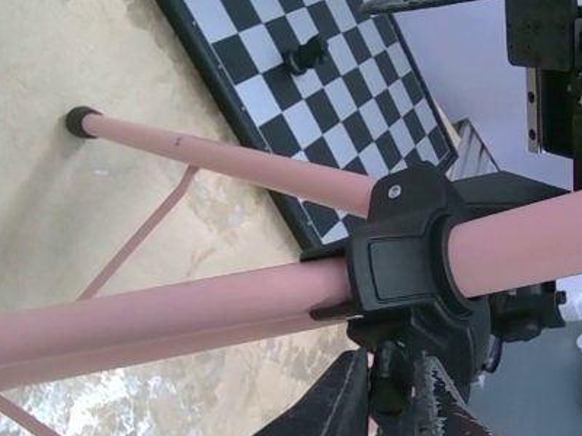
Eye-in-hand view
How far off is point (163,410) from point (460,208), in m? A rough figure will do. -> Approximately 0.32 metres.
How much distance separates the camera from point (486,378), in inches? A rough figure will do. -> Approximately 28 inches.
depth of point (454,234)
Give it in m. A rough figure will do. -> Approximately 0.15 metres.
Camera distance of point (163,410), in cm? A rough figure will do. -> Approximately 42 centimetres.
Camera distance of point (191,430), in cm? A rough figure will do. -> Approximately 43 centimetres.
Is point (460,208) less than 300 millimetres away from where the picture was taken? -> Yes.
